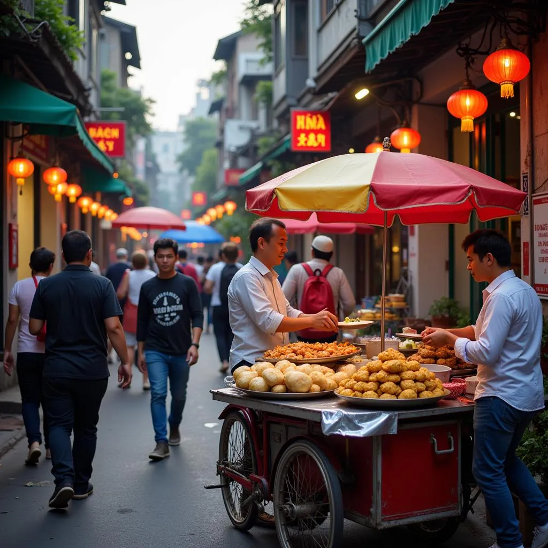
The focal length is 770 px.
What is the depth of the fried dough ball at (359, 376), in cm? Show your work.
Edges: (352, 376), (369, 376)
Real span ≈ 10.5 cm
Span in pixels = 369 - 352 = 17 px
Depth = focal length * real span / span in pixels = 770 * 10.5 / 17 = 475.6 cm
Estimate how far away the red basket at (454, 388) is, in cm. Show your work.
Edges: (443, 386), (466, 386)
Real span ≈ 15.0 cm
Span in pixels = 466 - 443 = 23 px
Depth = focal length * real span / span in pixels = 770 * 15.0 / 23 = 502.2 cm
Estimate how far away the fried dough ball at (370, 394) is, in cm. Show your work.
Edges: (362, 394), (378, 394)
Real span ≈ 9.8 cm
Span in pixels = 378 - 362 = 16 px
Depth = focal length * real span / span in pixels = 770 * 9.8 / 16 = 471.6 cm
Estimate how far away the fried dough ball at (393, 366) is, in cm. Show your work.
Edges: (382, 366), (405, 366)
Real span ≈ 14.1 cm
Span in pixels = 405 - 382 = 23 px
Depth = focal length * real span / span in pixels = 770 * 14.1 / 23 = 472.0 cm
